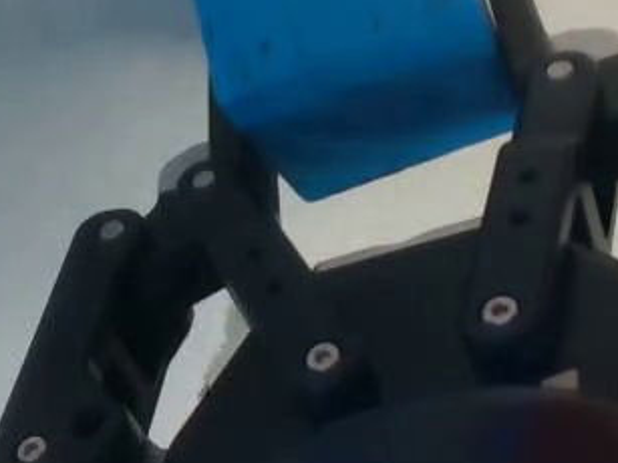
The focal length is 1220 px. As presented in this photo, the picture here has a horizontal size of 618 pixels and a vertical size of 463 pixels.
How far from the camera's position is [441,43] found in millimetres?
209

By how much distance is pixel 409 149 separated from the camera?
232mm

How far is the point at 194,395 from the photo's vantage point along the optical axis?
48.2cm

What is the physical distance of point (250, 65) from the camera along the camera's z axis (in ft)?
0.71

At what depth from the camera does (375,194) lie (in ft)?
1.23

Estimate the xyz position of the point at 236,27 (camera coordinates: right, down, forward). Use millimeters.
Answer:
(-13, -37, 220)

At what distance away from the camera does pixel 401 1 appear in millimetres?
212

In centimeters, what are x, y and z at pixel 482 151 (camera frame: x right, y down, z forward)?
(5.1, -2.3, 36.5)

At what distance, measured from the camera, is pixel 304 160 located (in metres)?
0.23

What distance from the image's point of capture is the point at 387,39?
21.1 centimetres

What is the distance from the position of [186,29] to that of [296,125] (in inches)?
3.00

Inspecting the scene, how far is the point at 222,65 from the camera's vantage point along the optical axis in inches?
8.62

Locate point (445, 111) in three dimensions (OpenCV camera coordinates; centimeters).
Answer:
(2.4, -2.2, 22.3)
